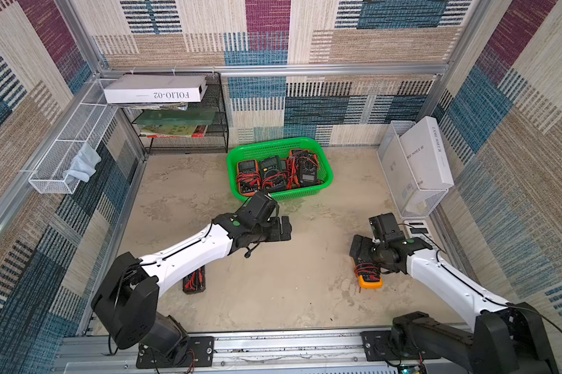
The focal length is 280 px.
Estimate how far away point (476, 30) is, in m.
0.851
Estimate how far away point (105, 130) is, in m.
0.825
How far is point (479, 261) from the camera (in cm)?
87.7
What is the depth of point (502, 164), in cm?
77.7
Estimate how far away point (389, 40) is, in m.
0.903
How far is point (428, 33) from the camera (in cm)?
88.6
